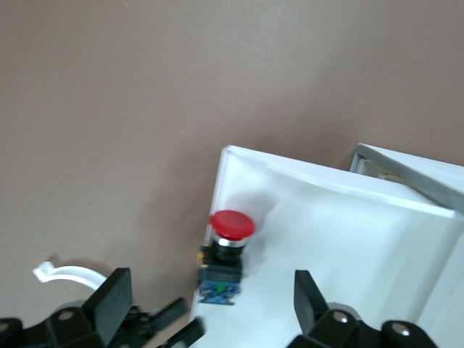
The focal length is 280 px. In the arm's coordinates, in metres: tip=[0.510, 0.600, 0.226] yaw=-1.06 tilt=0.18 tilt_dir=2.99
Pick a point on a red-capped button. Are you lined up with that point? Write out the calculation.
Red-capped button: at (233, 225)
Where the gripper would land: (229, 223)
Error right in the picture: about 0.003 m
Error up in the picture: about -0.001 m
Picture right, in the arm's axes = (cos(yaw), sin(yaw)) = (cos(-1.06), sin(-1.06)) = (0.489, -0.872)
Picture up, in the arm's axes = (-sin(yaw), cos(yaw)) = (0.872, 0.489)
Move = error right * picture right + error up * picture up = 0.003 * (0.489, -0.872) + (-0.001) * (0.872, 0.489) = (0.001, -0.003) m
New position = tip + move = (0.510, 0.600) + (0.001, -0.003) = (0.511, 0.597) m
Length of the move = sqrt(0.001^2 + (-0.003)^2) = 0.003 m
Lined up (within 0.02 m)? 0.003 < 0.02, so yes
